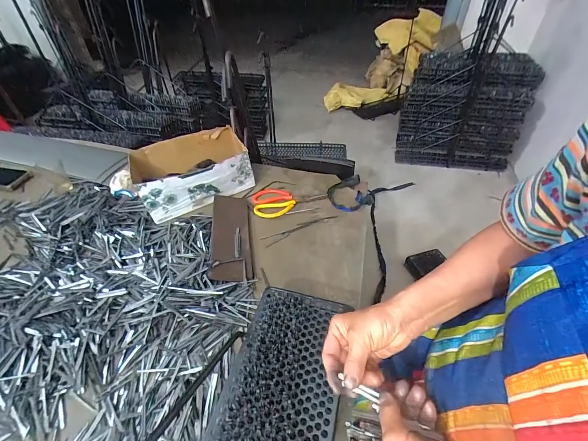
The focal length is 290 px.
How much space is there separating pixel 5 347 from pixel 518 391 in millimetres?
706

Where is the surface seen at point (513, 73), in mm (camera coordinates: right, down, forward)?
(1024, -687, 1353)

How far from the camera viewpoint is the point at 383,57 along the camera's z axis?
7.175 feet

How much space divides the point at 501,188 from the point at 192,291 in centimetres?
153.2

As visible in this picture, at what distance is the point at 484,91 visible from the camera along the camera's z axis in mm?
1346

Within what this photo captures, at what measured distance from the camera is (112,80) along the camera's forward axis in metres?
1.427

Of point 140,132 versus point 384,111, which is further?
point 384,111

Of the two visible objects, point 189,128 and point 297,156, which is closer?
point 297,156

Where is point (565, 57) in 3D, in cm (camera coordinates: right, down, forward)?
(104.0, -62.5, 111.2)

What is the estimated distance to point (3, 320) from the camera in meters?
0.526

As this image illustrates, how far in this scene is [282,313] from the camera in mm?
443

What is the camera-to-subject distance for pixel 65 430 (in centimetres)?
40.9

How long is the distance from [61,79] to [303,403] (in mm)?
1895

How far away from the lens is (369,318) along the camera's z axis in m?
0.345

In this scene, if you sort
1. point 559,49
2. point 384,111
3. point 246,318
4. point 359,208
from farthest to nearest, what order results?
point 384,111 > point 559,49 > point 359,208 > point 246,318

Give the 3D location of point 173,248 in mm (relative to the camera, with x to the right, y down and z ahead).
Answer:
(-255, 59, 616)

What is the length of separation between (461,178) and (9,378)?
1.794m

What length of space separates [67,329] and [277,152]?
2.757 ft

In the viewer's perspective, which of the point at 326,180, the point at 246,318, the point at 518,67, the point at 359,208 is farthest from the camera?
the point at 518,67

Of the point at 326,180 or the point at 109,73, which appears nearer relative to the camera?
the point at 326,180

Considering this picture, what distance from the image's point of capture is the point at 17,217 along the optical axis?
0.750 metres

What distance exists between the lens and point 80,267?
0.630 metres

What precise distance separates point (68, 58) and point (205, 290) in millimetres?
1556
